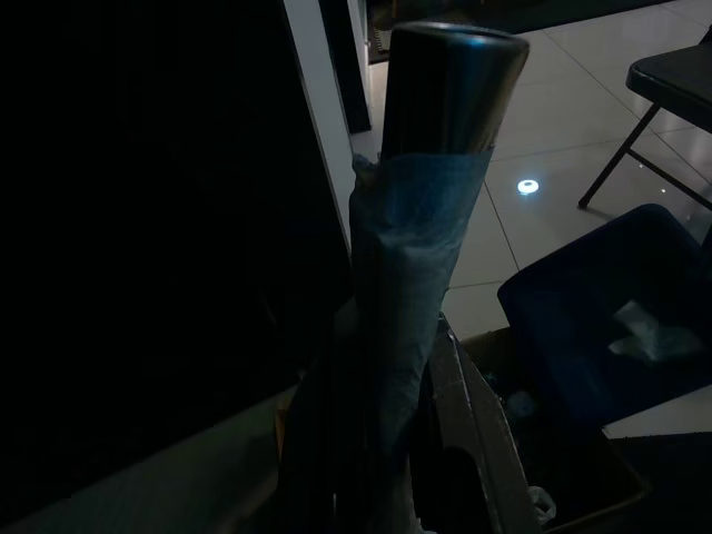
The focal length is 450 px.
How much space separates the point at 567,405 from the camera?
2.044ft

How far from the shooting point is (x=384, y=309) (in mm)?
66

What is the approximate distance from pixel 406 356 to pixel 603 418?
0.65 meters

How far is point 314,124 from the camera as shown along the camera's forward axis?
603mm

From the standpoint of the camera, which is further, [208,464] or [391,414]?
[208,464]

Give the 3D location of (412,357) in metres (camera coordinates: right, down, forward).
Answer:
(0.009, 0.013, 0.068)

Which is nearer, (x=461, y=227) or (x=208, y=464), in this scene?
(x=461, y=227)

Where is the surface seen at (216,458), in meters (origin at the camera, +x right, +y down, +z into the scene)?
(-0.264, 0.366, 0.861)

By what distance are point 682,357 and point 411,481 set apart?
663 millimetres

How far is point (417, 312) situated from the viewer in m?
0.07

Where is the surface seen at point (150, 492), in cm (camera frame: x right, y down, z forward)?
(-38.2, 42.1, 84.0)

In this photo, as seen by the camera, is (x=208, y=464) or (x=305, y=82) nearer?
(x=305, y=82)

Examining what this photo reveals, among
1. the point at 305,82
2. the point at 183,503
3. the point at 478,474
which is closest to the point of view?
the point at 478,474

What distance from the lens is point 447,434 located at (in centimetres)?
6.5

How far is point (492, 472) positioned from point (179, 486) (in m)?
0.93

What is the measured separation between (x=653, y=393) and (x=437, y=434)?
0.65 m

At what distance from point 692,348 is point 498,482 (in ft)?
2.19

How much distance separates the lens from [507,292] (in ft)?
2.42

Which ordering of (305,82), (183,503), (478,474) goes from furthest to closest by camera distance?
(183,503)
(305,82)
(478,474)

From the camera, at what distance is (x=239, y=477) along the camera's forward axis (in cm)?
82.8

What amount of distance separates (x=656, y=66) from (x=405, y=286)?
1118mm

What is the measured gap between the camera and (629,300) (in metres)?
0.64

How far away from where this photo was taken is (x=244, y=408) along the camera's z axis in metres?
0.91
